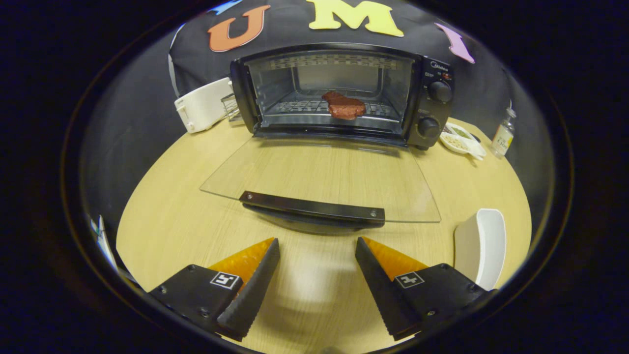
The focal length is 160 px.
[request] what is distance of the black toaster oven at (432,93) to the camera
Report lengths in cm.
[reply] Approximately 14.6 centimeters.
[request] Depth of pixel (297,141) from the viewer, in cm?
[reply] Its depth is about 28.9 centimeters.
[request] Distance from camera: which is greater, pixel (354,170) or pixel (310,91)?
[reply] Pixel (310,91) is further away.
